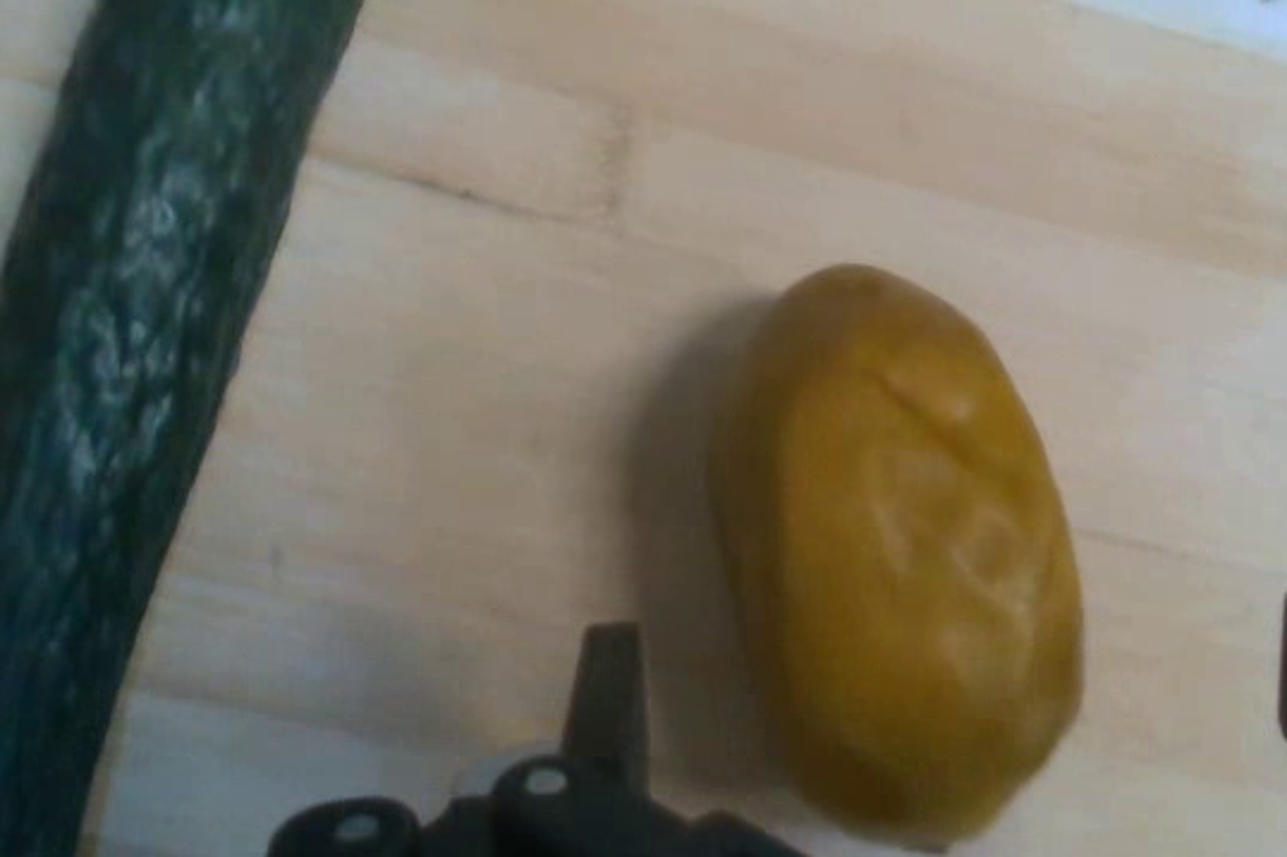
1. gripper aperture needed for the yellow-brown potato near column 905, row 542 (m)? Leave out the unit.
0.049
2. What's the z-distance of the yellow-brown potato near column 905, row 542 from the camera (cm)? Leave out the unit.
19.4
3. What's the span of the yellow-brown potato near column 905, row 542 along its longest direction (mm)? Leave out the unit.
85
